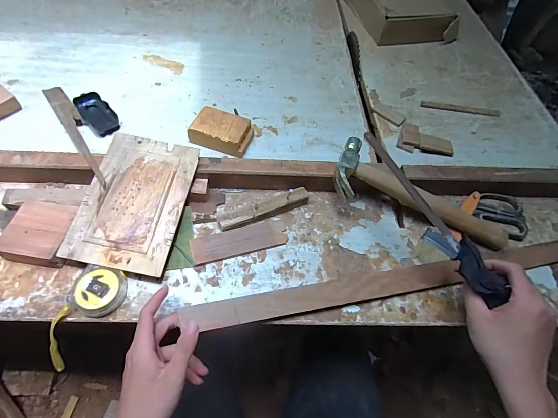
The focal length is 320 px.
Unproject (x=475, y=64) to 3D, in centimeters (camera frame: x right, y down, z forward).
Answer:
(52.0, -38.5, 88.2)

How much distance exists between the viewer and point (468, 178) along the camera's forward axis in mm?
575

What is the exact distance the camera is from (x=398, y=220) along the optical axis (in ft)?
1.860

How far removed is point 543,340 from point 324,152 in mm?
427

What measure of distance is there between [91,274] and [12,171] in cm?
24.6

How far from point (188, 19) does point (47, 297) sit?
78.2cm

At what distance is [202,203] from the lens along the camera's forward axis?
539 mm

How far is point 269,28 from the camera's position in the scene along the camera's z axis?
88.6 centimetres

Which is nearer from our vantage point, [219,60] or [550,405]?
[550,405]

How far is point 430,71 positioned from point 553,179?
0.413 meters

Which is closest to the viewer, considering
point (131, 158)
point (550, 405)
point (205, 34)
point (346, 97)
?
point (550, 405)

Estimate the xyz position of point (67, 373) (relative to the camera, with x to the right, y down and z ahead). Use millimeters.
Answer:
(-671, 522, 976)

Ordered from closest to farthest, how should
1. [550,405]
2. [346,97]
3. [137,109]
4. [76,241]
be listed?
[550,405] < [76,241] < [137,109] < [346,97]

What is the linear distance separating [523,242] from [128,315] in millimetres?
644

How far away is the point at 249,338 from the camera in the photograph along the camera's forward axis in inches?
41.80

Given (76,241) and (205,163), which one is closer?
(76,241)

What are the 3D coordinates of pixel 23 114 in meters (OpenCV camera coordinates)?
(-0.514, -0.190, 0.616)

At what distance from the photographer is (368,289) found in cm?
46.6

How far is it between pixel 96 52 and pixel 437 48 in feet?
2.934

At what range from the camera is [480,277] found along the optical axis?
392 millimetres

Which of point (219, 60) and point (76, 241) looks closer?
point (76, 241)

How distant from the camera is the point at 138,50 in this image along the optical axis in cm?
76.3

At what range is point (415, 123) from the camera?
0.726 m
